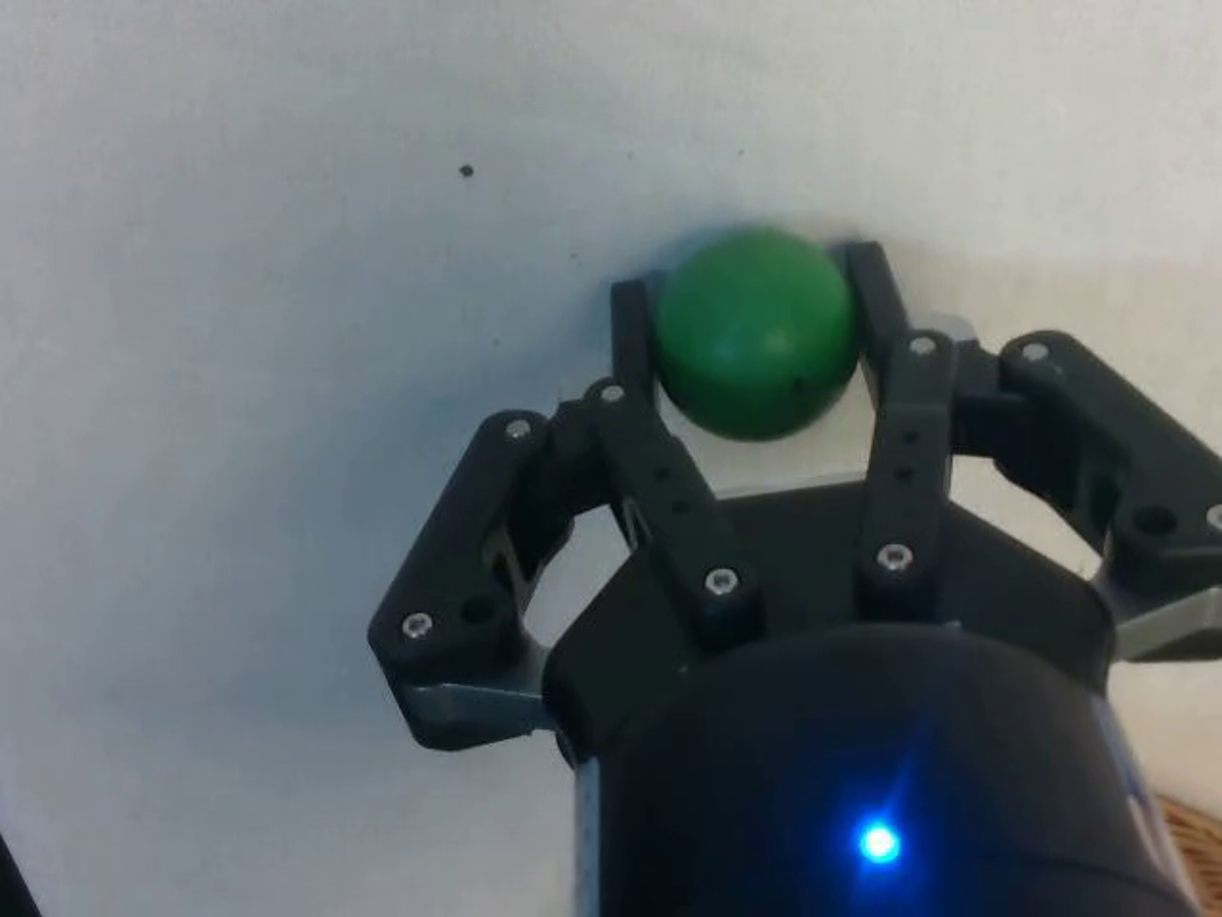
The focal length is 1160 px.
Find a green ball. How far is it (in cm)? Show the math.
Location: (758, 333)
Endpoints: (657, 343), (855, 325)
Apparent size = sqrt((855 - 657)^2 + (343 - 325)^2) = 199 px
True size ≈ 4.0 cm
Distance from the camera = focal length * true size / apparent size = 1160 * 4.0 / 199 = 23.3 cm
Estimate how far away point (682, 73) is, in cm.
23.1
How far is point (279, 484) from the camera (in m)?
0.30
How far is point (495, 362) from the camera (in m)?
0.27
